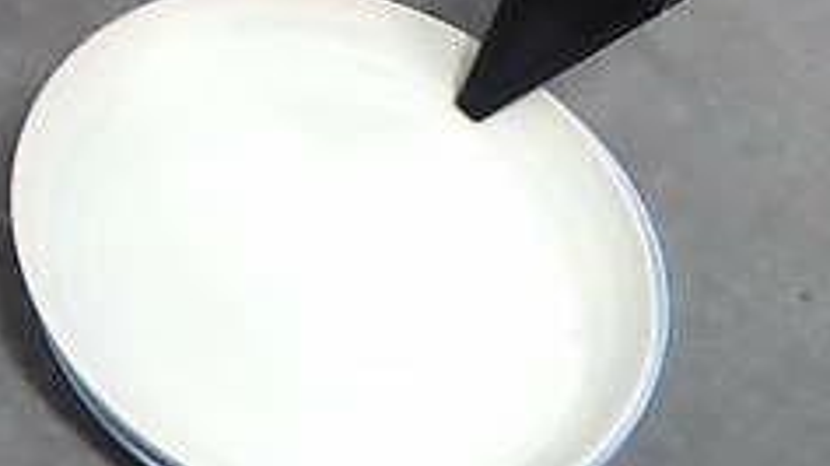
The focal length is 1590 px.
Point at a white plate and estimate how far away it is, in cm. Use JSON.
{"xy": [320, 261], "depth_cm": 50.9}
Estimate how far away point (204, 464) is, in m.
0.46
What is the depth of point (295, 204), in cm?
52.0
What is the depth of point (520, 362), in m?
0.50
